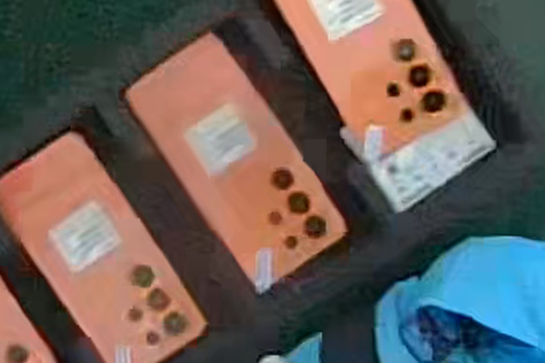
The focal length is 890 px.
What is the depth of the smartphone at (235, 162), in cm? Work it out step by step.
Edges: (163, 60), (303, 263)
True span across the view: about 17.0 cm
Span in pixels = sqrt((303 - 163)^2 + (263 - 60)^2) = 247 px
Distance from the camera = focal length * true span / span in pixels = 890 * 17.0 / 247 = 61.3 cm
